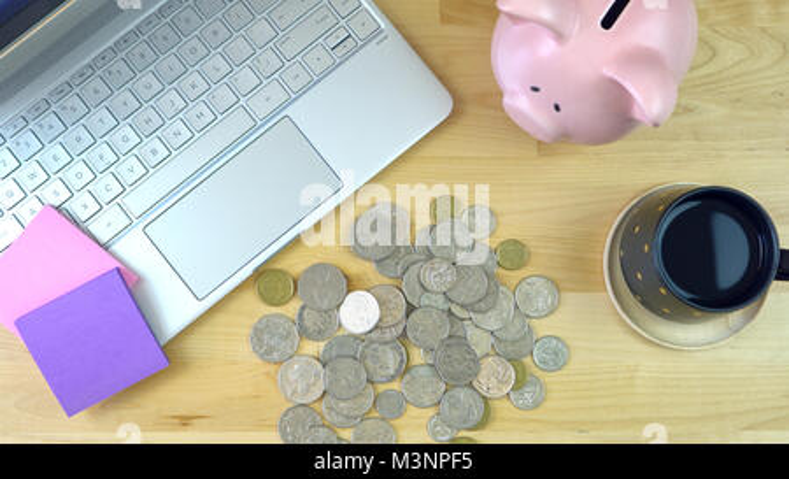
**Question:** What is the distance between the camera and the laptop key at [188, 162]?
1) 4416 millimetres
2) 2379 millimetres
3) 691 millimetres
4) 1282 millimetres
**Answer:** 3) 691 millimetres

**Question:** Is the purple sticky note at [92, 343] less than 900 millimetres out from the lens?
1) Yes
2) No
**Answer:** 1) Yes

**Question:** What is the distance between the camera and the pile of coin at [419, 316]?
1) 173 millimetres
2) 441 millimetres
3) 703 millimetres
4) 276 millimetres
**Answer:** 3) 703 millimetres

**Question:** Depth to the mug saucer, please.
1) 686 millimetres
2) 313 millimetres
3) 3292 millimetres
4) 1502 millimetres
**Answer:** 1) 686 millimetres

